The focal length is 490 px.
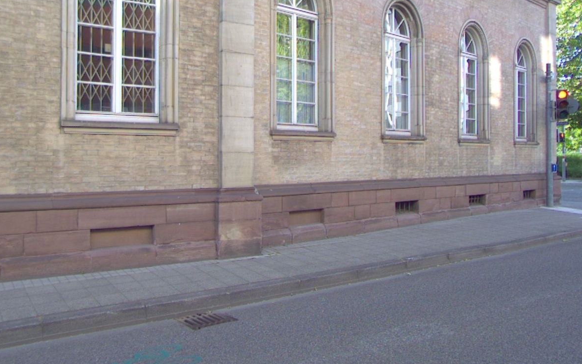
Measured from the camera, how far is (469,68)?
13.2 meters

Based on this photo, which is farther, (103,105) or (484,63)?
(484,63)

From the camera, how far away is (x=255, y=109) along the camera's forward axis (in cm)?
763

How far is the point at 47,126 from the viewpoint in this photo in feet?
17.9

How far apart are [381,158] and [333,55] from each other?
2.35m

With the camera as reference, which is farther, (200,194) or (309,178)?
(309,178)

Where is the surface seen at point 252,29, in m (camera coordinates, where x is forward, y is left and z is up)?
(7.50, 0.60, 2.30)

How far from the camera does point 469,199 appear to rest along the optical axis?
1271 cm

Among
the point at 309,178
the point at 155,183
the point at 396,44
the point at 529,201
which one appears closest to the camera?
the point at 155,183

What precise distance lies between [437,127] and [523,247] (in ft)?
11.1

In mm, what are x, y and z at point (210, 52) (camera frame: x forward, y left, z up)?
(6735, 1151, 1777)

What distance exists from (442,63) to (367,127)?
3210 millimetres

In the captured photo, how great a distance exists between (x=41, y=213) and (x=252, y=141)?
3355 millimetres

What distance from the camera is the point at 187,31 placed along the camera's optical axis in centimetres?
647

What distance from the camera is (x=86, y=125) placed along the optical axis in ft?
18.8

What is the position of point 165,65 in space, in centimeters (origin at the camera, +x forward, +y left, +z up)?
(636, 171, 152)

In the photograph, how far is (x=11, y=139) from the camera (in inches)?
207

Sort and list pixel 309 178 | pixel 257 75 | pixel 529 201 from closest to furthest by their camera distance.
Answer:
1. pixel 257 75
2. pixel 309 178
3. pixel 529 201

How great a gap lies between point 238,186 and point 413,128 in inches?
212

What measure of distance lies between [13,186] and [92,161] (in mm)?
955

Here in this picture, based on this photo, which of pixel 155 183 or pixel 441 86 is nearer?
pixel 155 183

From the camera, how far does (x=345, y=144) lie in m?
9.27

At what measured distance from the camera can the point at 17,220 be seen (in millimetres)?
5282
